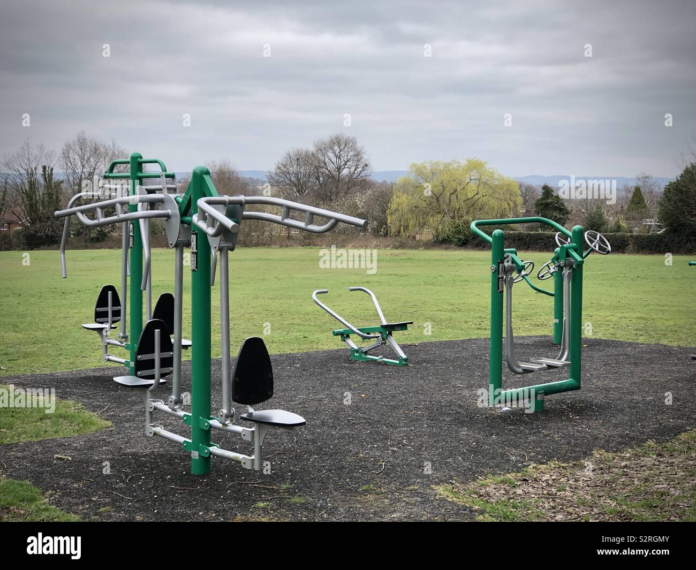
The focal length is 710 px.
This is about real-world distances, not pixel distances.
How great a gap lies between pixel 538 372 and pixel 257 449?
5.20 m

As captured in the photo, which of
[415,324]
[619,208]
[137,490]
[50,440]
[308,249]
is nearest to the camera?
[137,490]

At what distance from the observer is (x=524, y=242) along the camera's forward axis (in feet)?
130

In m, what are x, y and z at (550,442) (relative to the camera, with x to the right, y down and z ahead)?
(1.65, 1.28, 5.75)

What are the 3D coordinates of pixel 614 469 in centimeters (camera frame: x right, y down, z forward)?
(191, 133, 507)

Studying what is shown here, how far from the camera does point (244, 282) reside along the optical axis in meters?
22.8

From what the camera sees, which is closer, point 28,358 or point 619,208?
point 28,358

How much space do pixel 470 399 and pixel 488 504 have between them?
2.89 m

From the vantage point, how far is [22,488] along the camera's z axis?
14.9 feet

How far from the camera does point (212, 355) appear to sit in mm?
10750

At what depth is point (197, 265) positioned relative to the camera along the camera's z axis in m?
4.71

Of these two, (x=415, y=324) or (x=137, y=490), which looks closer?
(x=137, y=490)

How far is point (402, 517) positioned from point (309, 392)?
3.38 m

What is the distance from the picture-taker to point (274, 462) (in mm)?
5176

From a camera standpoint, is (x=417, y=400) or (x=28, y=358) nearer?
(x=417, y=400)

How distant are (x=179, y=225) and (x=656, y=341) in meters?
9.21

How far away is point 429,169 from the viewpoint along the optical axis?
43938mm

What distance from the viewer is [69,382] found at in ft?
25.9

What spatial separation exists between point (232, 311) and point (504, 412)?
10.3 metres

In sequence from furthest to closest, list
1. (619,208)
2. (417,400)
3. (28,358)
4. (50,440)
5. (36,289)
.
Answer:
(619,208)
(36,289)
(28,358)
(417,400)
(50,440)

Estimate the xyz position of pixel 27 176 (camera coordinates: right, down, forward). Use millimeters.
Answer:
(-19598, -6636, 43156)

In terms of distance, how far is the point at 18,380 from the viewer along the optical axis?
8.05m

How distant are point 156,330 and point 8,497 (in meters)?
1.45
